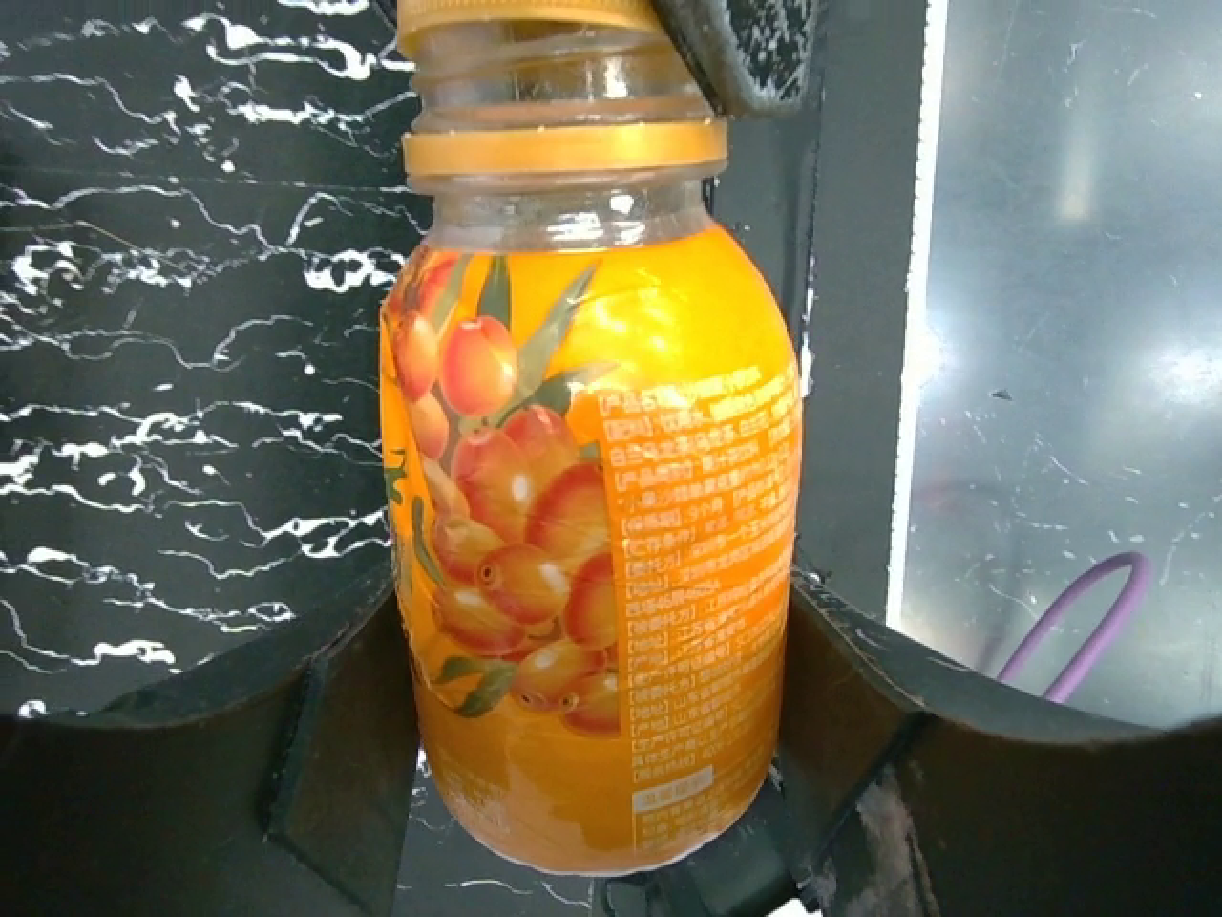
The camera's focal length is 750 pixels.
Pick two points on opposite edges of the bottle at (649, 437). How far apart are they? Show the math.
Physical size ~ 5.5 cm
Edge pixels: (382, 437), (800, 437)
Size in the image = 800 - 382 = 418 px
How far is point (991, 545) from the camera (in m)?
0.438
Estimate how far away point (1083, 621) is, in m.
0.435
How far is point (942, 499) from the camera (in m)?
0.439
